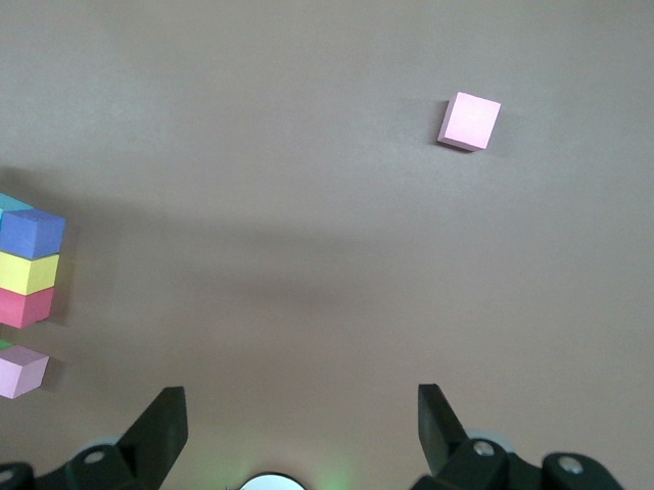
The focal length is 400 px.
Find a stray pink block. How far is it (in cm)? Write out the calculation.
Pixel: (471, 114)
Edge pixels: (461, 147), (476, 97)
Apparent size = sqrt((476 - 461)^2 + (147 - 97)^2) = 52 px
Real size: about 6.7 cm
Depth = focal length * real size / apparent size = 400 * 6.7 / 52 = 51.5 cm
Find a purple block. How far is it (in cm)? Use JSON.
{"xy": [31, 232], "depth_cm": 62.3}
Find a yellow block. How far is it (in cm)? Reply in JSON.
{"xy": [24, 276], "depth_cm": 63.8}
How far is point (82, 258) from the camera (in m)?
0.686
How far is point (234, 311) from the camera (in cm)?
67.4
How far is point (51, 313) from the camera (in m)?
0.710
